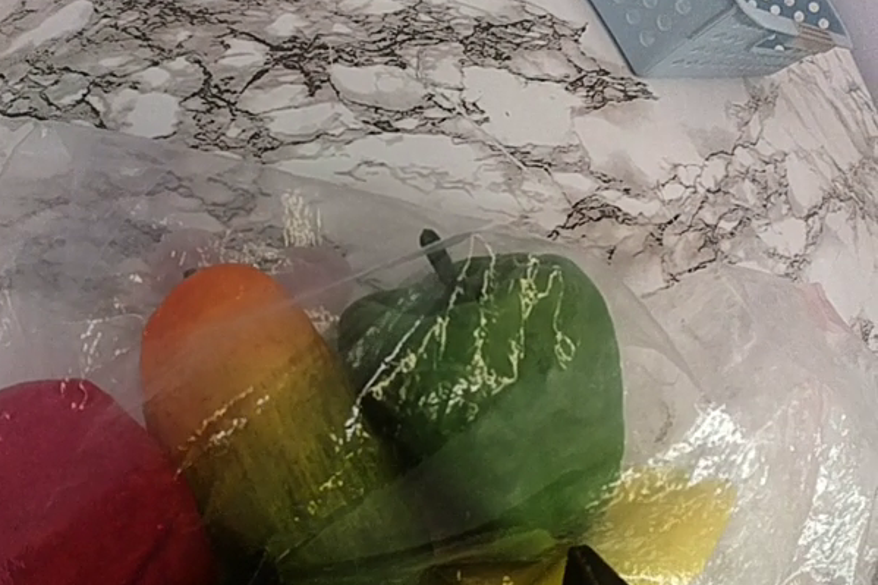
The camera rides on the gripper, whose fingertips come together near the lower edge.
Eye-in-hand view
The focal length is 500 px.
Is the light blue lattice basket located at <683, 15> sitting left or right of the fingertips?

right

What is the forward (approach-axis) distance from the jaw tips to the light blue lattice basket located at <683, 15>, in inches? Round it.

roughly 7 in

